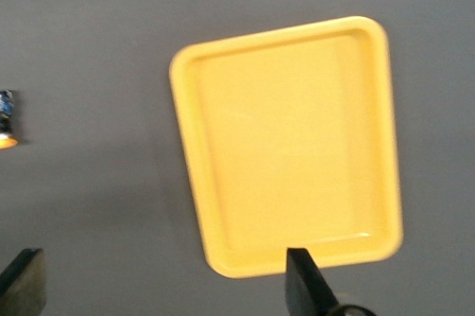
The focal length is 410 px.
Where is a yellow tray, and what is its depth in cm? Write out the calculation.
Pixel: (286, 116)
Edge pixels: (187, 165), (393, 133)
Size in pixels = sqrt((393 - 187)^2 + (165 - 133)^2) = 208 px
Physical size ≈ 26.7 cm
Depth = focal length * physical size / size in pixels = 410 * 26.7 / 208 = 52.6 cm
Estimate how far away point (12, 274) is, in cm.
12.9
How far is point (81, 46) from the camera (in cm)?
55.4
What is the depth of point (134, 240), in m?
0.619
